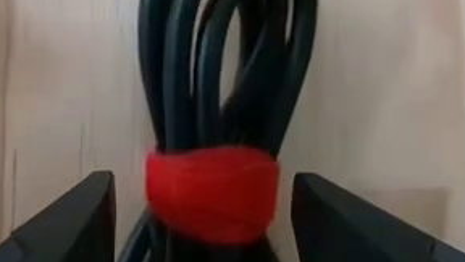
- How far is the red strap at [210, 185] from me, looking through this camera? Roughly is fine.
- 9 cm.
